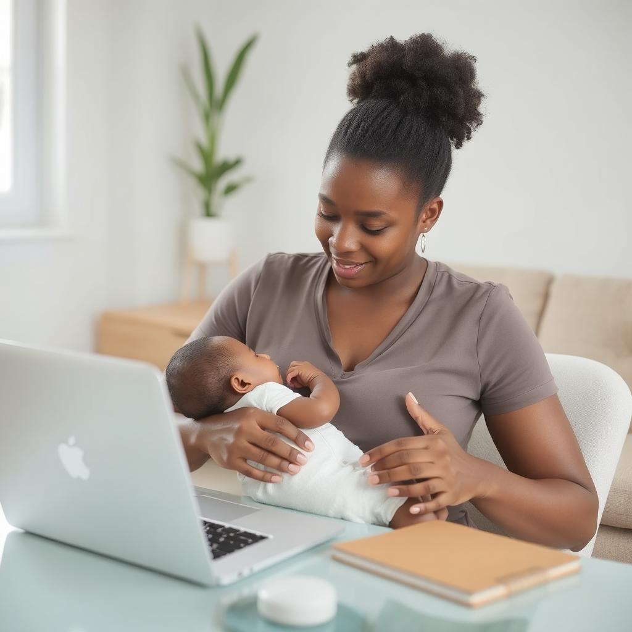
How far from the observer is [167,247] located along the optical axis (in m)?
4.10

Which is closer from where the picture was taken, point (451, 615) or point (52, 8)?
point (451, 615)

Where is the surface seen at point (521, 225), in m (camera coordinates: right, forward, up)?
(0.83, 3.46, 0.37)

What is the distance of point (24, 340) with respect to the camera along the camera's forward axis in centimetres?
350

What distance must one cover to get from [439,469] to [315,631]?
0.38 m

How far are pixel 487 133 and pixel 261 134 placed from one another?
1.12 m

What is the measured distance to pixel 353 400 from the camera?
1.36 m

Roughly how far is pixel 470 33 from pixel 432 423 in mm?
2621

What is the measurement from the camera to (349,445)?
51.1 inches

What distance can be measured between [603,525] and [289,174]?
7.33ft

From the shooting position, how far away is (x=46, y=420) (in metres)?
0.89

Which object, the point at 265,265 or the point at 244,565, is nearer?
the point at 244,565

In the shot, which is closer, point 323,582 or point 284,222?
point 323,582

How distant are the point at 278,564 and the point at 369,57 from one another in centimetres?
93

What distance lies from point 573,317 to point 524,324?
1.68 meters

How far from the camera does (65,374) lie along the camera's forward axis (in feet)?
2.77

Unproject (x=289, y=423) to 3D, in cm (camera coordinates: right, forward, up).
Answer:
(-4, 124, -16)

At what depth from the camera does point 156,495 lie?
84cm

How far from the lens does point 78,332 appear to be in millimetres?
3725

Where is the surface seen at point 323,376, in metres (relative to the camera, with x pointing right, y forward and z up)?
(0.01, 1.37, -0.10)

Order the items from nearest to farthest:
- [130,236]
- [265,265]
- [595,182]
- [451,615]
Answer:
[451,615]
[265,265]
[595,182]
[130,236]

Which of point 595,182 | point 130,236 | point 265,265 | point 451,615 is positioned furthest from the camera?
point 130,236

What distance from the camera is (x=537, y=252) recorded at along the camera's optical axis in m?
3.43
